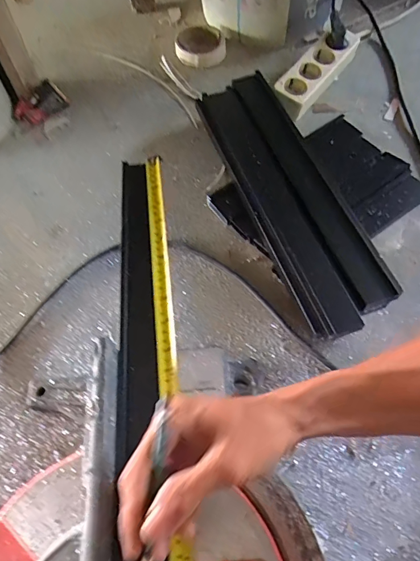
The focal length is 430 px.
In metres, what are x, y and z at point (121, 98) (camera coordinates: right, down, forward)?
(-0.150, -0.308, 0.723)

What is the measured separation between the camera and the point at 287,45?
2.519 feet

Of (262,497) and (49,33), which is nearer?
(262,497)

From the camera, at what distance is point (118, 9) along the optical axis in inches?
32.14

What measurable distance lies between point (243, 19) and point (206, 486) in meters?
0.755

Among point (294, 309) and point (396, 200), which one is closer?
point (294, 309)

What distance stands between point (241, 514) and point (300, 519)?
5.7 centimetres

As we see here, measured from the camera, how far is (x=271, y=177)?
0.559 meters

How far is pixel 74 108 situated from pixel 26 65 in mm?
110

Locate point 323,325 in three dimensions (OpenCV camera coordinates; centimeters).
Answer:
(12.3, 4.9, 46.0)

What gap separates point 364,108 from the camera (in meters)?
0.683

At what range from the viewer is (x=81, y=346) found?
20.22 inches

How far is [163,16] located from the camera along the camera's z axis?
836mm

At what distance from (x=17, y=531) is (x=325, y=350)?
13.83 inches

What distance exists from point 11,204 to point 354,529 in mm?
595

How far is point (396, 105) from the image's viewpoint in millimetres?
680

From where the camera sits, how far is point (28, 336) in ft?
1.724

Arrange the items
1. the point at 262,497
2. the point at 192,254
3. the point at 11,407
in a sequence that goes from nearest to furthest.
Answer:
the point at 262,497
the point at 11,407
the point at 192,254

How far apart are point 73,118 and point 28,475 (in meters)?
0.540

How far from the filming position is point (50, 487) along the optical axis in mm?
374

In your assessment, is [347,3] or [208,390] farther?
[347,3]

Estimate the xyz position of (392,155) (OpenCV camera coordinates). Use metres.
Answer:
(0.268, -0.183, 0.624)

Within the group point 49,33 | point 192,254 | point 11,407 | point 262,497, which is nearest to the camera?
point 262,497
